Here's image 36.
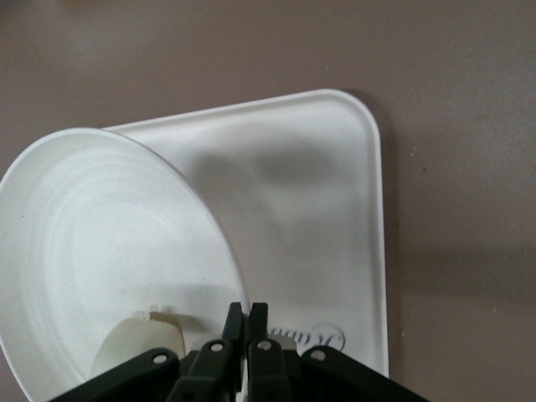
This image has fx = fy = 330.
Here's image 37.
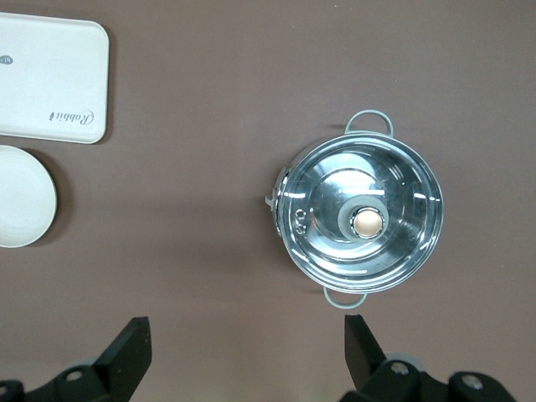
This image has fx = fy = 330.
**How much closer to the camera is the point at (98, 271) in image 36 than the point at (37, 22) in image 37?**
0.404m.

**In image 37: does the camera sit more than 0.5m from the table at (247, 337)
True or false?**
True.

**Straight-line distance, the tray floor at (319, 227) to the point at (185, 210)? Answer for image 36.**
About 0.091m.

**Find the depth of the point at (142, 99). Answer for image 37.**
About 0.617m.

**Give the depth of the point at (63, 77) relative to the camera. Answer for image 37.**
About 0.617m.

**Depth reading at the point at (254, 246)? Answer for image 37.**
About 0.639m.

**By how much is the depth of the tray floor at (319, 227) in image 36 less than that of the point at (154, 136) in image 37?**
0.407m.

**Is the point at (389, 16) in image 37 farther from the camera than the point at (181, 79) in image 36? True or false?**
True.

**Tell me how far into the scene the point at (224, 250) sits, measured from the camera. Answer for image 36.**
About 0.159m.

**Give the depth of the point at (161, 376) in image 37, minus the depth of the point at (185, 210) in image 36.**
0.515m.

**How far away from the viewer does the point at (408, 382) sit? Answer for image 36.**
About 0.212m.

